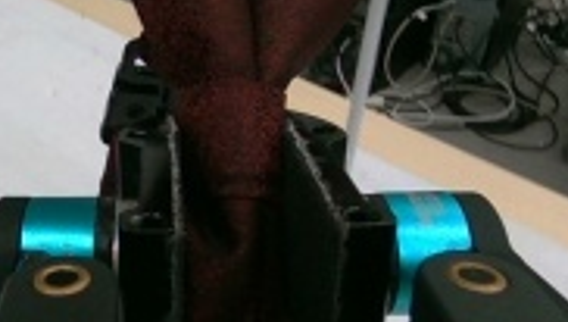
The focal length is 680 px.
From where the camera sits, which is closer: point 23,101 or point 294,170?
point 294,170

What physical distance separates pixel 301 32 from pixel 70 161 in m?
0.319

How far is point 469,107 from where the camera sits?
172.5 centimetres

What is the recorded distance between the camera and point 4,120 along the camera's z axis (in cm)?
42.5

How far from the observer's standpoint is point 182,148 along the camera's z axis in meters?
0.108

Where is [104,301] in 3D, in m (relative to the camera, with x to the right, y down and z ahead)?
(-0.017, 0.014, 0.064)

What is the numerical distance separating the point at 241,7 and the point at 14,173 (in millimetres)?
321

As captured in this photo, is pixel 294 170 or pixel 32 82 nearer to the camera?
pixel 294 170

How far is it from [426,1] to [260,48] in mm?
1683

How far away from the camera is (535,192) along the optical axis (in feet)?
1.479

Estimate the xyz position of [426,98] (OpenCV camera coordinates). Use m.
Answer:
(0.335, -0.154, 1.746)

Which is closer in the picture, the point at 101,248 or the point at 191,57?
the point at 101,248

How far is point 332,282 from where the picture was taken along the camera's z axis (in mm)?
83

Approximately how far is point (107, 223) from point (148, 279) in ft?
0.035

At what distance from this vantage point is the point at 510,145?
1619mm

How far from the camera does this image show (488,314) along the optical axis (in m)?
0.068

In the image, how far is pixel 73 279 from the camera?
0.068m
